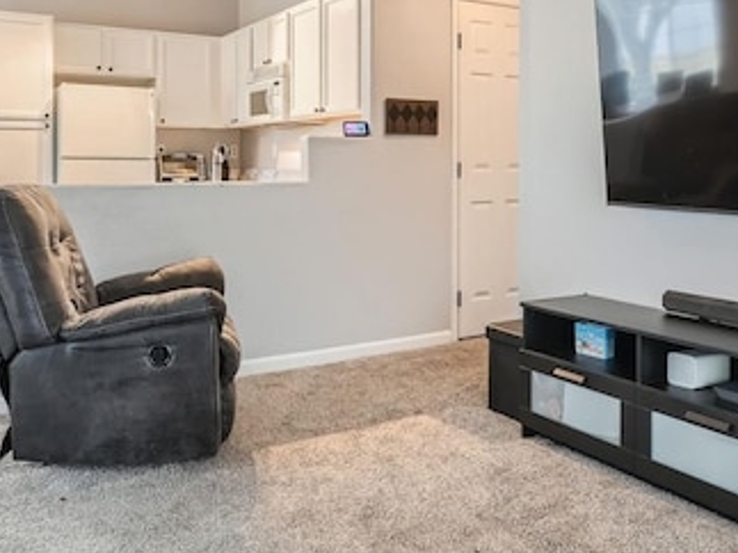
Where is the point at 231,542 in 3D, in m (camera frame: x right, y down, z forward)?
(-0.41, 0.78, 2.46)

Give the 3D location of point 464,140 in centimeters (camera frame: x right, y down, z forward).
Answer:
(61, -86, 478)

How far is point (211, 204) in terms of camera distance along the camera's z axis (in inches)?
160

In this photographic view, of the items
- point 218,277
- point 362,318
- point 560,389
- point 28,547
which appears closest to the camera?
point 28,547

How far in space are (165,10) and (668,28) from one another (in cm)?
500

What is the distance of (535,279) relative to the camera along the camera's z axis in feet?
12.5

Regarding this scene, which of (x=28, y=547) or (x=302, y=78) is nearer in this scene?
(x=28, y=547)

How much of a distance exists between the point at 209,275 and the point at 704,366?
2153 mm

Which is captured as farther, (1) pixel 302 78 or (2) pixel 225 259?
(1) pixel 302 78

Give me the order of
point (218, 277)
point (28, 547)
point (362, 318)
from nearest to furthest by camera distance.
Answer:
point (28, 547)
point (218, 277)
point (362, 318)

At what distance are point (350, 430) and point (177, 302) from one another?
0.98 m

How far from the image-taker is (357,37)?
176 inches

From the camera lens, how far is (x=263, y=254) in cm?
424

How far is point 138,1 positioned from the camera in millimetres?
6475

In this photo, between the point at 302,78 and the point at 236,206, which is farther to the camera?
the point at 302,78

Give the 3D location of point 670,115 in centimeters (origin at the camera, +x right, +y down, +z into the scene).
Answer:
(115, -61, 286)

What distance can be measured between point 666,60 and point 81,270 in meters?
2.53

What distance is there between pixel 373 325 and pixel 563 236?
1.41m

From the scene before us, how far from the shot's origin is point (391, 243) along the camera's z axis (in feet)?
15.2

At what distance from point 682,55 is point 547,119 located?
94 cm

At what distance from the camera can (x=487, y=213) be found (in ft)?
16.2

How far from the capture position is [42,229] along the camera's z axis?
296cm

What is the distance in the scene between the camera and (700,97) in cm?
274
